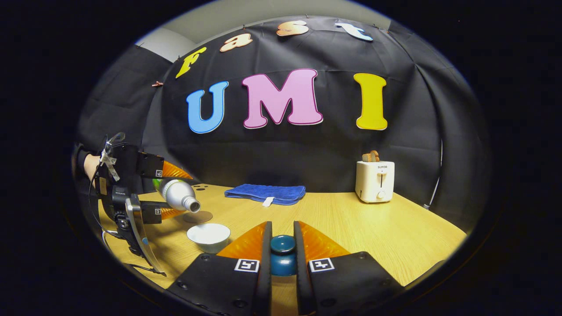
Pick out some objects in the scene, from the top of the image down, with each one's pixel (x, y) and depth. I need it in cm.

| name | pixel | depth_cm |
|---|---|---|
| pink letter M | [298, 88] | 55.5 |
| yellow letter I | [371, 117] | 50.9 |
| blue letter U | [196, 123] | 72.1 |
| blue towel | [285, 195] | 54.8 |
| white bowl | [210, 238] | 19.5 |

